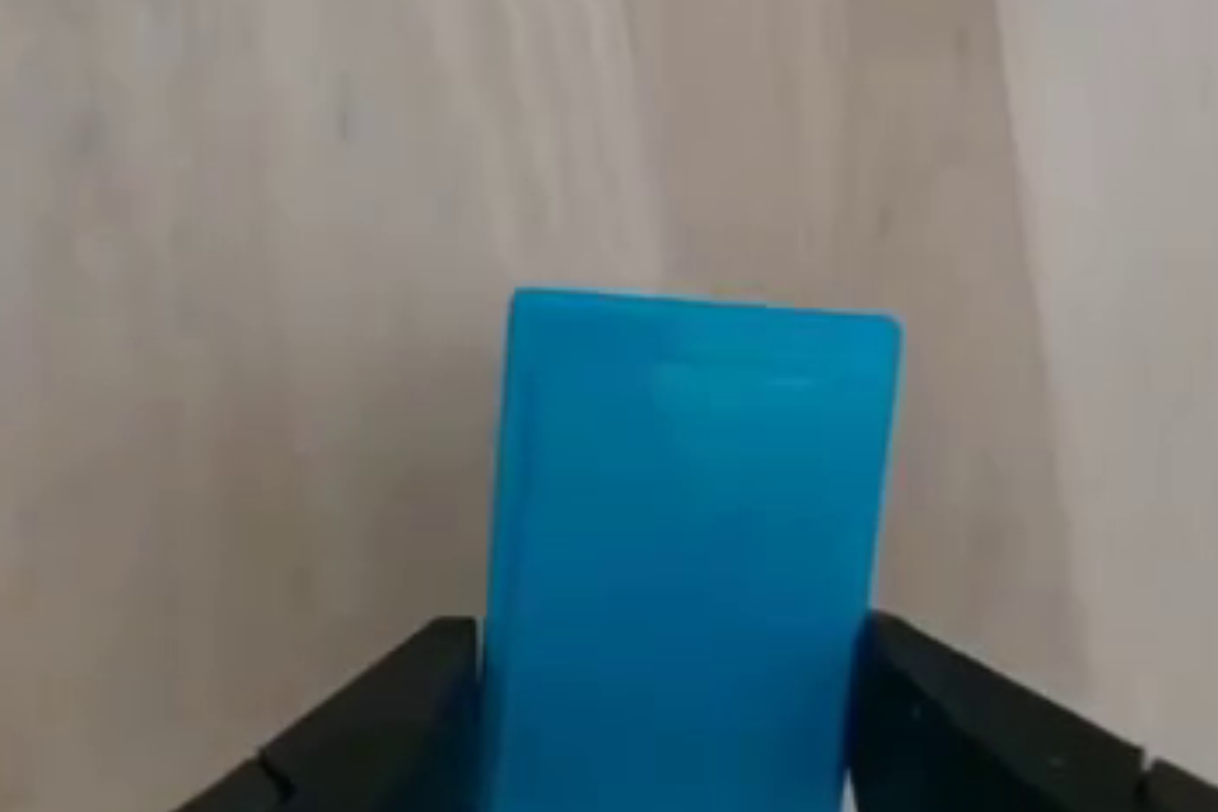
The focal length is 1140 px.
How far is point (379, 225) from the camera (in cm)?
12.8
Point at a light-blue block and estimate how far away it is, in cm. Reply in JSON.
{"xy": [694, 432], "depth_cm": 9.7}
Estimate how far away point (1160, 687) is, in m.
0.149
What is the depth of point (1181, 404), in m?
0.148
